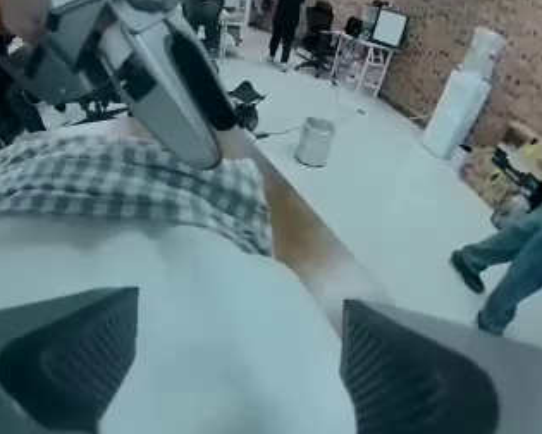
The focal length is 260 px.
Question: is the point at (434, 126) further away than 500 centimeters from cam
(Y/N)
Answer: N

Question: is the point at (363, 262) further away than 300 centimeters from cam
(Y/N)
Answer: N

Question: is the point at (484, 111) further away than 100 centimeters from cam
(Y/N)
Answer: Y

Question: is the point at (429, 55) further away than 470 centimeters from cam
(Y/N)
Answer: N

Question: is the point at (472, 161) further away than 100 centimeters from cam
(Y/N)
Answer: Y

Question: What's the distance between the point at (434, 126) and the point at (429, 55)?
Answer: Measured in 3D, the distance from the point at (434, 126) to the point at (429, 55) is 1163 millimeters.

